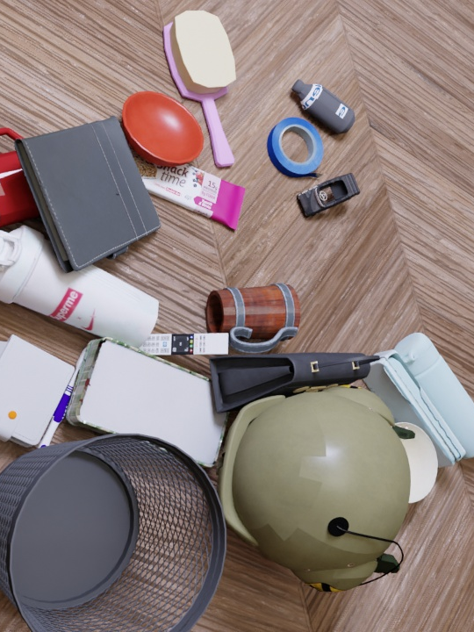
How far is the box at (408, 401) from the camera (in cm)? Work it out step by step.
Endpoints: (376, 353), (453, 463)
Physical size ≈ 20.3 cm
Size in the image = √((453 − 376)² + (463 − 353)²) = 134 px
Focal length ≈ 810 px
Distance from the camera = focal length × physical size / size in the image = 810 × 20.3 / 134 = 122.7 cm
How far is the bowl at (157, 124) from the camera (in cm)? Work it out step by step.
Endpoints: (123, 128), (201, 128)
Physical size ≈ 10.7 cm
Size in the image = 201 − 123 = 78 px
Distance from the camera = focal length × physical size / size in the image = 810 × 10.7 / 78 = 111.1 cm
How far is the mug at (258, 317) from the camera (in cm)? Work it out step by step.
Endpoints: (205, 317), (300, 317)
Physical size ≈ 12.9 cm
Size in the image = 300 − 205 = 95 px
Distance from the camera = focal length × physical size / size in the image = 810 × 12.9 / 95 = 110.0 cm
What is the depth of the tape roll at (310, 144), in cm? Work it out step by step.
Endpoints: (294, 117), (294, 177)
Physical size ≈ 9.3 cm
Size in the image = 177 − 117 = 60 px
Distance from the camera = focal length × physical size / size in the image = 810 × 9.3 / 60 = 125.6 cm
